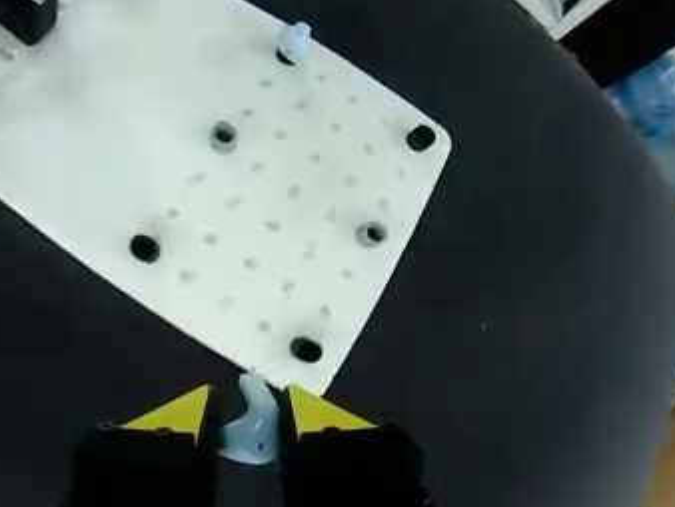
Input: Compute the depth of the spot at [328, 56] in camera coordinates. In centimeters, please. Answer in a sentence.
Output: The spot at [328, 56] lies at roughly 20.5 centimeters from the camera.
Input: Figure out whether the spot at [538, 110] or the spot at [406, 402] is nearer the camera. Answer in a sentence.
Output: Weighing the spot at [406, 402] against the spot at [538, 110] for camera distance, the nearer is the spot at [406, 402].
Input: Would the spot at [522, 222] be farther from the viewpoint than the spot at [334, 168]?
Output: yes
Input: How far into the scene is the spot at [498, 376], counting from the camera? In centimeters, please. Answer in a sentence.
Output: The range from the camera to the spot at [498, 376] is 22.4 centimeters.
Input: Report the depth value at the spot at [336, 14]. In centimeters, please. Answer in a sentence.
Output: The distance between the lens and the spot at [336, 14] is 21.8 centimeters.
